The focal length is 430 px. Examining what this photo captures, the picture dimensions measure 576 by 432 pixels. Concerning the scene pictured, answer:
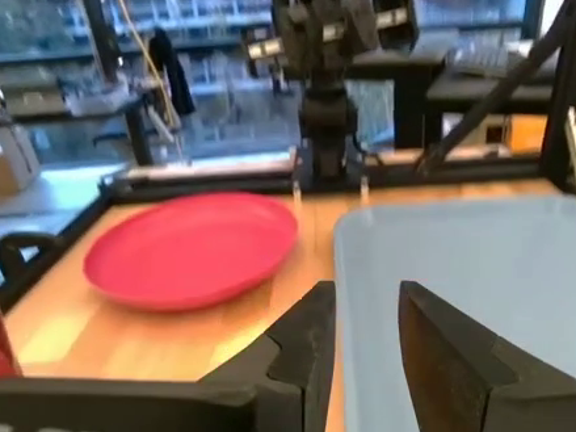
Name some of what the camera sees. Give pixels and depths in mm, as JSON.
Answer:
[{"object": "plate", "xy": [193, 252], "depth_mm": 558}]

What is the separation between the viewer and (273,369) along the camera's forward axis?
6.2 cm

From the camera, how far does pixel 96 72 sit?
3.567 m

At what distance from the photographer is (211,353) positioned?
1.301 ft

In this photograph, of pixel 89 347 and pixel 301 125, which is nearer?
pixel 89 347

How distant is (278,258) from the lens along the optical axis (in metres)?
0.473

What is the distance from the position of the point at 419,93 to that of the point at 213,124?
2.713m

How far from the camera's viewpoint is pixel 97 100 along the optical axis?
6.256ft

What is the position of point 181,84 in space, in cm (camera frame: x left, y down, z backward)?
(75.2, -93.7, -313.2)

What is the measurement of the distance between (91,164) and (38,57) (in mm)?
900

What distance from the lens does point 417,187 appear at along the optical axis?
2.202ft

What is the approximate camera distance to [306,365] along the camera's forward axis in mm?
63

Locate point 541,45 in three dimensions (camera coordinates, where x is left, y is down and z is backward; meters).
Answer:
(-0.369, -0.249, -0.589)

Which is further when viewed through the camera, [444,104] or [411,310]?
[444,104]

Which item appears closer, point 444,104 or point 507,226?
point 507,226

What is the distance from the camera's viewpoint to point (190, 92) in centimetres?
342.7

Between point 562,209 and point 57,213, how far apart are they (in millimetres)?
3219

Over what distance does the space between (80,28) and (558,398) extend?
4078 mm
